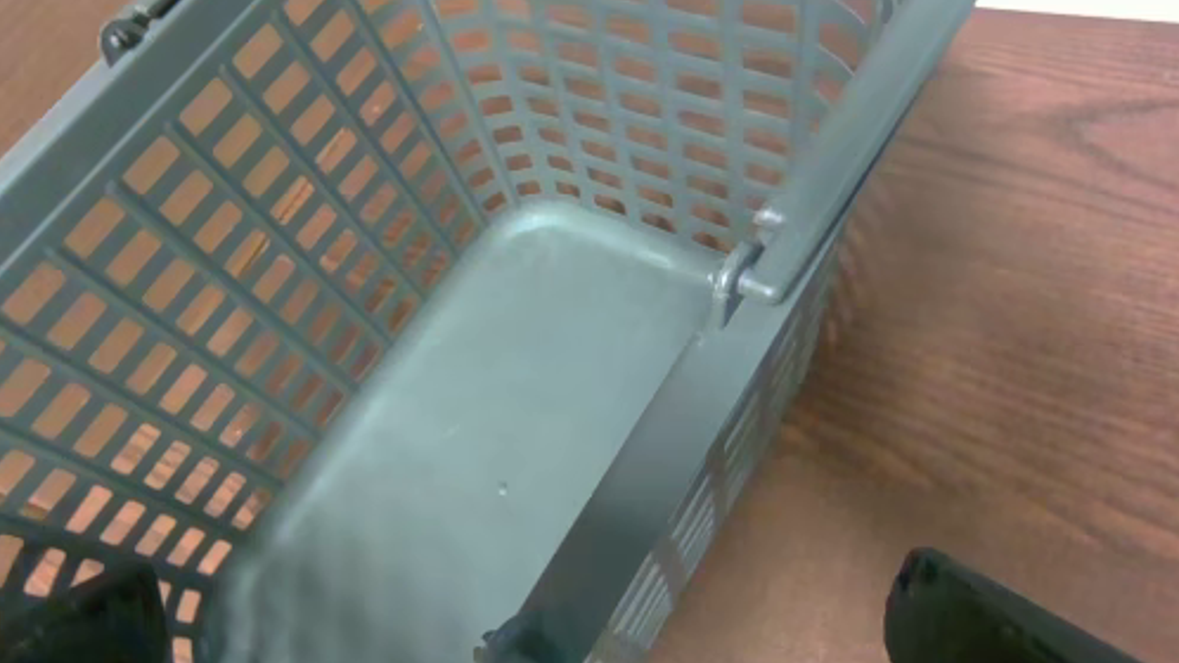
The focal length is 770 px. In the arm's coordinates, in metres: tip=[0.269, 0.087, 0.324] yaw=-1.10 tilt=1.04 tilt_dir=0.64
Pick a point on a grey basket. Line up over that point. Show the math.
Grey basket: at (339, 339)
Going straight down, the gripper lands at: (606, 661)
Offset right in the picture: about -0.193 m
Offset up in the picture: about 0.216 m
Picture right, in the arm's axes = (cos(yaw), sin(yaw)) = (cos(-1.10), sin(-1.10)) = (0.454, -0.891)
Picture up, in the arm's axes = (-sin(yaw), cos(yaw)) = (0.891, 0.454)
Move = offset right * picture right + offset up * picture up = -0.193 * (0.454, -0.891) + 0.216 * (0.891, 0.454) = (0.105, 0.270) m
Target = tip + move = (0.269, 0.087) + (0.105, 0.270) = (0.374, 0.357) m
Distance to move = sqrt(0.105^2 + 0.270^2) = 0.290 m
Lined up before the move (within 0.02 m)? 0.290 >= 0.02, so no
